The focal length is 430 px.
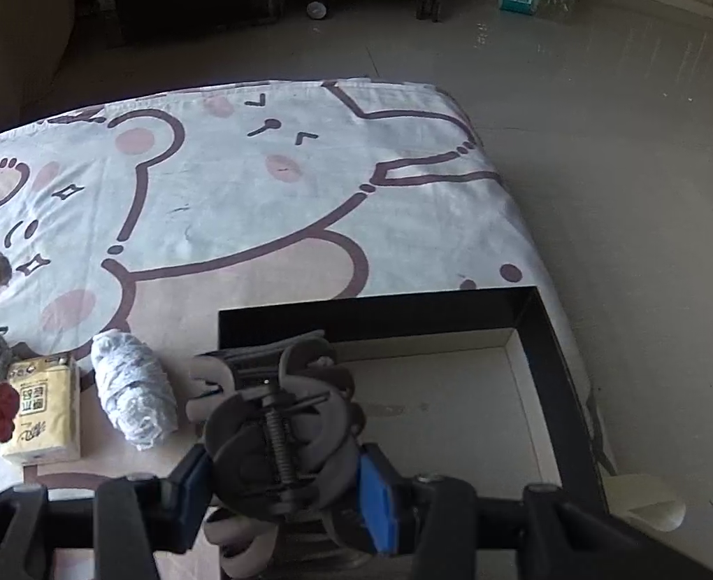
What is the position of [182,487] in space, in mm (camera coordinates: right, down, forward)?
(-42, 49, 94)

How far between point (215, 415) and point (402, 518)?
0.065m

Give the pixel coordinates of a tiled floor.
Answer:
(663, 157)

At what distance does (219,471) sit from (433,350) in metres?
0.233

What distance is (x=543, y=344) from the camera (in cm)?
28.9

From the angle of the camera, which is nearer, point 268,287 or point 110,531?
point 110,531

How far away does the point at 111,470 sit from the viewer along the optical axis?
24.0cm

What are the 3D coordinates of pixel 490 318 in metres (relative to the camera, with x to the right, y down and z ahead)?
(0.099, 0.020, 0.314)

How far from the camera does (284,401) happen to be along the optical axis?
13.0 cm

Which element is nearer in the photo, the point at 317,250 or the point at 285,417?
the point at 285,417

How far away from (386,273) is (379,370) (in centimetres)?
8.3

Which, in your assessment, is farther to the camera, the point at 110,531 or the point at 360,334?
the point at 360,334

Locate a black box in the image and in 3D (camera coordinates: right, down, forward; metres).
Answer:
(546, 335), at (0.134, 0.030, 0.287)

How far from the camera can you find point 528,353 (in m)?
0.305

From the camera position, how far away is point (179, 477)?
9.8 cm

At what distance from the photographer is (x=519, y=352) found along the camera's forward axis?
1.029 ft

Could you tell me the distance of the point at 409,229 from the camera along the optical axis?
390 millimetres

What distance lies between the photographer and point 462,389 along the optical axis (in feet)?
1.037

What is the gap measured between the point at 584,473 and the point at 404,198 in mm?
285
